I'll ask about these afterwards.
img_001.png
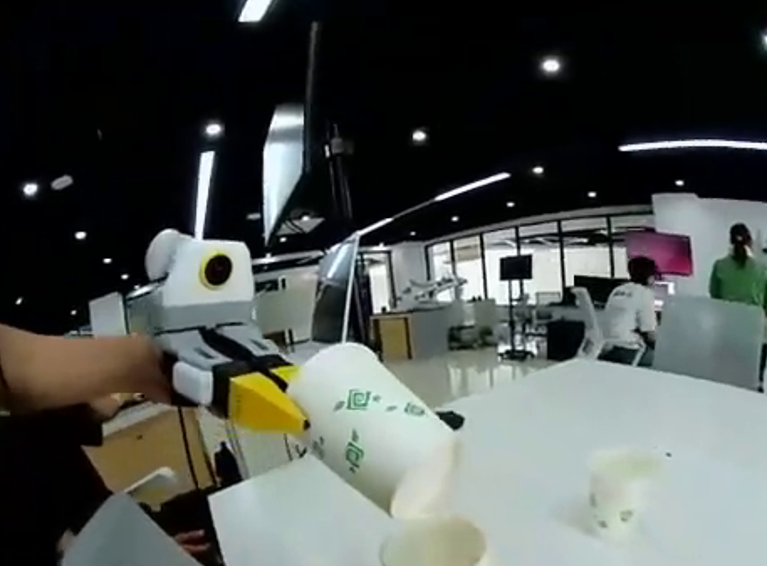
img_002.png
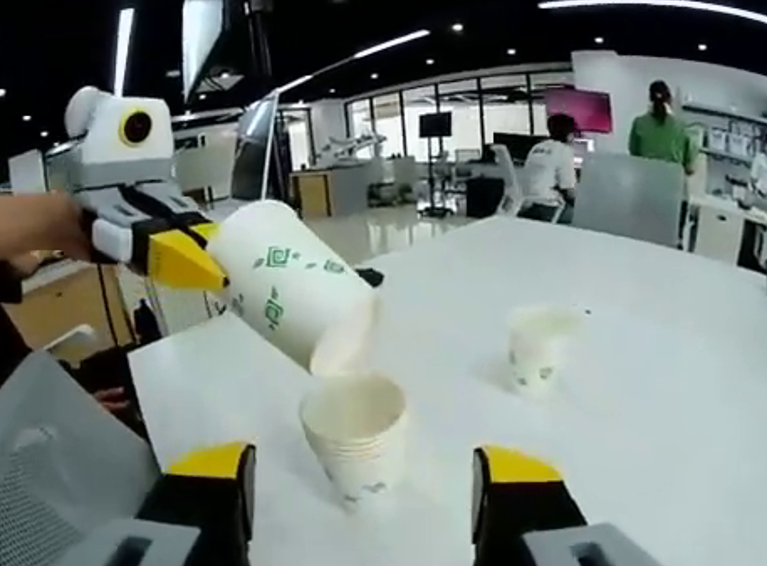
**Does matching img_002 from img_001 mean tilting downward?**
Yes

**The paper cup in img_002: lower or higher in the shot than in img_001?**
Higher

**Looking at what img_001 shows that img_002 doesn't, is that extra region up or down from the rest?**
Up

